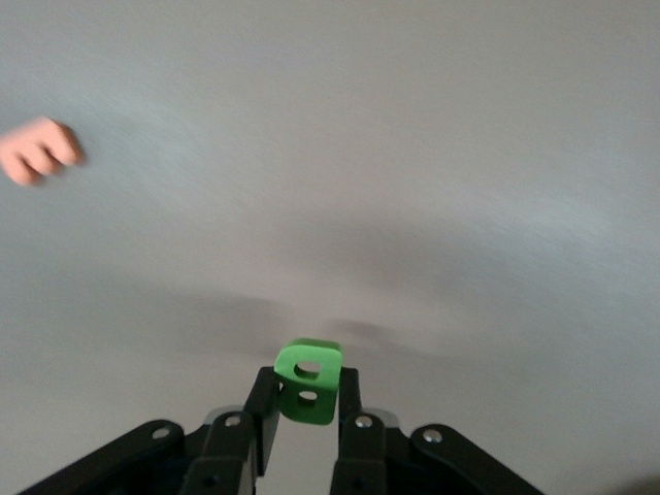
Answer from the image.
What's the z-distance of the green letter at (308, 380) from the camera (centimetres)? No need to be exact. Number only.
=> 14
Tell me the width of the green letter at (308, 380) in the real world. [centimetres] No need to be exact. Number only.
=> 2
